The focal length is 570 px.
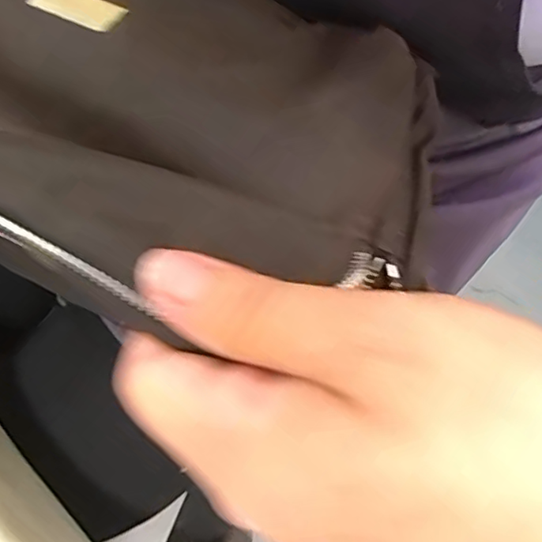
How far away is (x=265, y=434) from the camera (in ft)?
0.389

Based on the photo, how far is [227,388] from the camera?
130 mm

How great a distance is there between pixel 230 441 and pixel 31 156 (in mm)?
104

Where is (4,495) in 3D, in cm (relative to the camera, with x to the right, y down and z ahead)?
(-11.0, 9.0, 23.5)

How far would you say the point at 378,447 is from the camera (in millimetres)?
110

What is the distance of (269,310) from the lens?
12.8 cm

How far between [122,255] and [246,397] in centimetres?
5.4

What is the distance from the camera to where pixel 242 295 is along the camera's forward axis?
0.131m

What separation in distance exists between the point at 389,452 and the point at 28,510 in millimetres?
195

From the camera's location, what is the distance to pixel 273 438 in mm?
118

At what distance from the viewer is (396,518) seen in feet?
0.358

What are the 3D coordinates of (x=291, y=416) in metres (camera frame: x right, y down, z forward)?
(0.004, 0.029, 0.119)

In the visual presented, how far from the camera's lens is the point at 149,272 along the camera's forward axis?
0.445ft

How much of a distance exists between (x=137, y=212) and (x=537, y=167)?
27.0 centimetres

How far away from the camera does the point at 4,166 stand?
16.2cm

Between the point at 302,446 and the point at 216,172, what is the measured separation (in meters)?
0.082

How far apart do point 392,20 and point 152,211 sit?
0.105m

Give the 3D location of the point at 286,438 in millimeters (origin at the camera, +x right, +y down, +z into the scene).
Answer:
(3, 33, 117)
